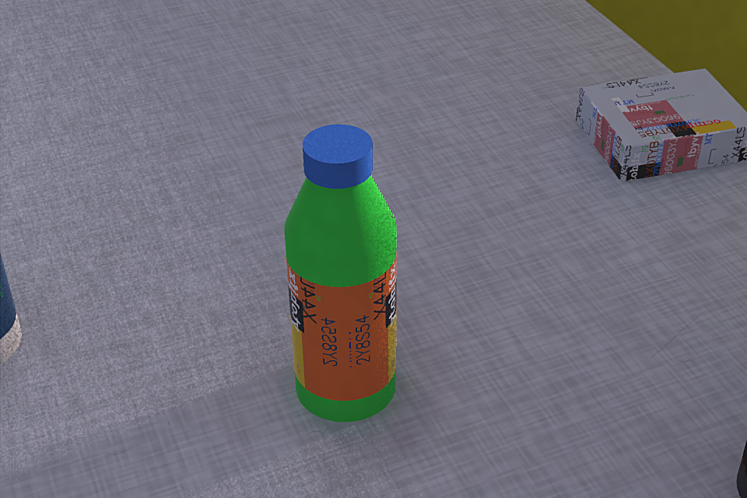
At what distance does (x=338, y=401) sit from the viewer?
56.7cm

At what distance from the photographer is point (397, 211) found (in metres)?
0.708

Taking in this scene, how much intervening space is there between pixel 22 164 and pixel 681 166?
415mm

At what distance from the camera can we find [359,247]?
1.679ft

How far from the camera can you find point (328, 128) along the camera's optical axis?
1.683 feet

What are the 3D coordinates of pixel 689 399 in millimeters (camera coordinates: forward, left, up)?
(586, -157, -75)

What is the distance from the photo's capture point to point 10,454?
1.845 ft

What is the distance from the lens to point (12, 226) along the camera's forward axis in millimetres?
700

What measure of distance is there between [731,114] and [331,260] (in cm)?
34.3

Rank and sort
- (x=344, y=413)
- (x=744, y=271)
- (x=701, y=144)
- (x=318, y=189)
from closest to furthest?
(x=318, y=189) → (x=344, y=413) → (x=744, y=271) → (x=701, y=144)

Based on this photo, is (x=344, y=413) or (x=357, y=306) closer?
(x=357, y=306)

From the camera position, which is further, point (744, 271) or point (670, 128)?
point (670, 128)

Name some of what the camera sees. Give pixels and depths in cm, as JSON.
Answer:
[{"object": "bottle", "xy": [341, 279], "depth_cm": 51.8}]

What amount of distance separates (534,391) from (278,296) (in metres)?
0.152

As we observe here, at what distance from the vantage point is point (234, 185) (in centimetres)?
73.0

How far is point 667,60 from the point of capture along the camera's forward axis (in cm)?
125.3

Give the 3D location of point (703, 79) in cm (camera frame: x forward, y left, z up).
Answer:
(77.1, -21.6, 11.1)

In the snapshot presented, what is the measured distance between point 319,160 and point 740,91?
76.9cm
